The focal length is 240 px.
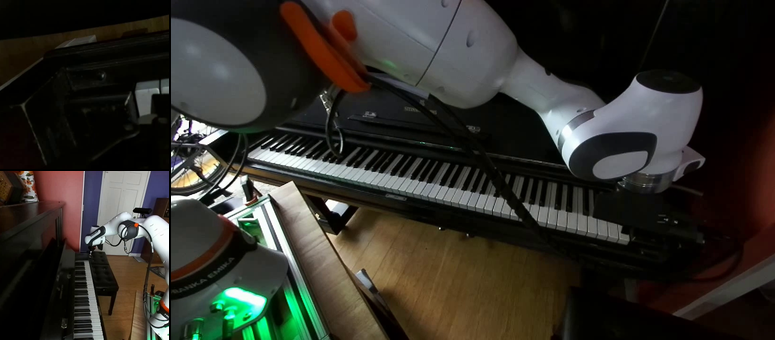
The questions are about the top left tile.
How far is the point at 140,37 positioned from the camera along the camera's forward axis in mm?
262

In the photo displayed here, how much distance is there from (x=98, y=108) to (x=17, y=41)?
94.3cm

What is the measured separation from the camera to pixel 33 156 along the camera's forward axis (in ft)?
0.649

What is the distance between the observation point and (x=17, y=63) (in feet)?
3.737

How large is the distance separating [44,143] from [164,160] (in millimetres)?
128

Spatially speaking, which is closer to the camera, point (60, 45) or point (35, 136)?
point (35, 136)

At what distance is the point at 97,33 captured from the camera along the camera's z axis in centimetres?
98.8

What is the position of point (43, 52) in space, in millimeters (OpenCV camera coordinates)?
(-170, -135, 1077)

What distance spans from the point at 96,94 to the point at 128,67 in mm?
39

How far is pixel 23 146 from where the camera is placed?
0.641ft

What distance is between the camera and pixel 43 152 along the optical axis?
0.642 ft

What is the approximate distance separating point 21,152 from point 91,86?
8.7cm

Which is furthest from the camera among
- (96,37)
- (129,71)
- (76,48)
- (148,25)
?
(96,37)

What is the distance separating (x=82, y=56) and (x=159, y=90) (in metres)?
0.096

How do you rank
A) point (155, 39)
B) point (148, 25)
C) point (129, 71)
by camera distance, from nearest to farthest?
point (129, 71)
point (155, 39)
point (148, 25)

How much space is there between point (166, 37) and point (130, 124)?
15.7 cm

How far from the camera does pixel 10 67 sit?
3.796ft

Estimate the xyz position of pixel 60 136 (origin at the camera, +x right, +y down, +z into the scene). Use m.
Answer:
(-0.021, 0.046, 0.221)

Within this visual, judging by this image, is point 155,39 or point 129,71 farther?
point 155,39

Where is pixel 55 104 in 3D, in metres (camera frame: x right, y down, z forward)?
(-0.025, 0.018, 0.220)

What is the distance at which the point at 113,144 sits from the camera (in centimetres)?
10.6

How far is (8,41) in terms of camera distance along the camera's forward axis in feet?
3.629

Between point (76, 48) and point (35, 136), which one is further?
point (76, 48)
